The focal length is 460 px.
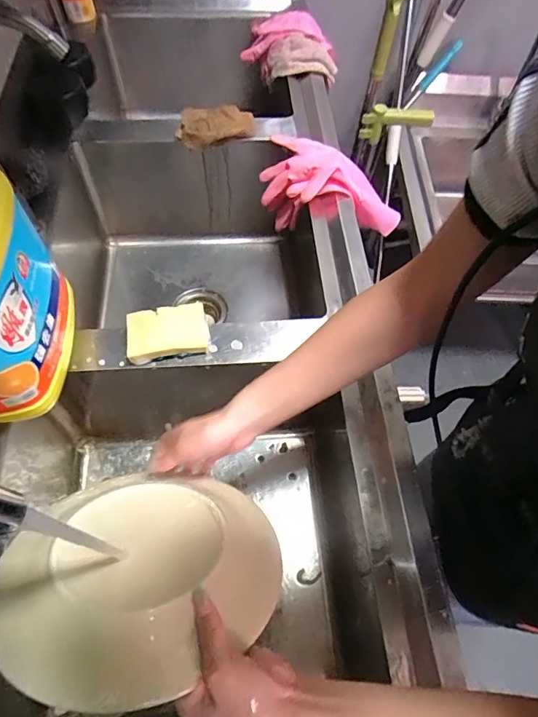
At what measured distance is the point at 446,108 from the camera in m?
1.33

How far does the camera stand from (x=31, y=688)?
0.32m

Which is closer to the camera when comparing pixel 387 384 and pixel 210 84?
pixel 387 384

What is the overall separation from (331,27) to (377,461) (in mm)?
1187

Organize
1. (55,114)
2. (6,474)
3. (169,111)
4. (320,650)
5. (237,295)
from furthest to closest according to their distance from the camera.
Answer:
1. (169,111)
2. (237,295)
3. (55,114)
4. (320,650)
5. (6,474)

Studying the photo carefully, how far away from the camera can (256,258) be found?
1.03m

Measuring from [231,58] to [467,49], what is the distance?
2.209 feet

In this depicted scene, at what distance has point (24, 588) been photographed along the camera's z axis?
38.0cm

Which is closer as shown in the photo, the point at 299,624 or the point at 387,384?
the point at 387,384

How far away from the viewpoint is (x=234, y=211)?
102.6 centimetres

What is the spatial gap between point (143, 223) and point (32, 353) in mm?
610

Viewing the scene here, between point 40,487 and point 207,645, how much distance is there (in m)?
0.44

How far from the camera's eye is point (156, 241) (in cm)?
103.9

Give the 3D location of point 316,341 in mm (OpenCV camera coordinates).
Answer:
(48, -18, 463)

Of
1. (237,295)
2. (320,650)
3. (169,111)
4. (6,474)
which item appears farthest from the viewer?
(169,111)

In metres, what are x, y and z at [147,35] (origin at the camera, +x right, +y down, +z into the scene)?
(-0.293, -0.781, 1.103)

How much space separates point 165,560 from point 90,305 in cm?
83.1

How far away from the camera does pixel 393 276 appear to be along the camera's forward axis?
432 millimetres

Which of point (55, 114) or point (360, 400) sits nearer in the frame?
point (360, 400)

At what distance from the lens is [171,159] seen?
0.91 metres

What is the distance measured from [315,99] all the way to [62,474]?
0.88 meters

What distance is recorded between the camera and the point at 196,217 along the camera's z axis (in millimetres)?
1026

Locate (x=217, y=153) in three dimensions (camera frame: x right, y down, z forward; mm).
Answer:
(-102, -407, 904)
